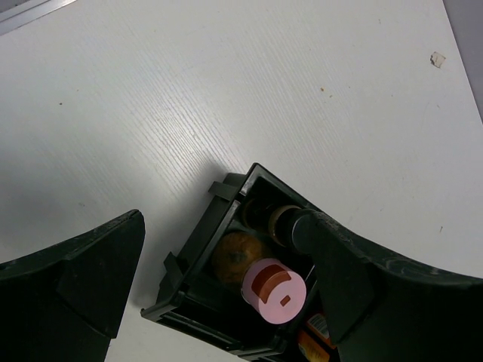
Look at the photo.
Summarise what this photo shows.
A black open container sits near the bottom of a pale, mostly empty surface, with several round objects inside, including a pink one and a brownish-orange one. Two dark gripper fingers reach in from the lower left and lower right, and the right one hides part of the container. A few small specks are scattered on the surface.

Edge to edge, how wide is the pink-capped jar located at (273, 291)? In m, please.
0.057 meters.

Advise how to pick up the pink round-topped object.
Grip it gently around its sides and lift it straight out so it clears its neighbours and the walls around it.

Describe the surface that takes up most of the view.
A plain, pale grey or white flat surface.

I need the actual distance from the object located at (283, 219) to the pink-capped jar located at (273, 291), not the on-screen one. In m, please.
0.062 meters.

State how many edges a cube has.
A cube has twelve edges.

